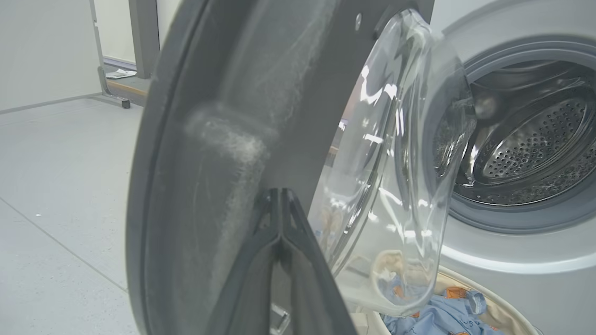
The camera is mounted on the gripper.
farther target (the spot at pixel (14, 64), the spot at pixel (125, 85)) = the spot at pixel (125, 85)
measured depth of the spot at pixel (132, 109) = 134 cm
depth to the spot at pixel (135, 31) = 144 cm
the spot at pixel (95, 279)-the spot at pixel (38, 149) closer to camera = the spot at pixel (95, 279)
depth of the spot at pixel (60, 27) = 107 cm
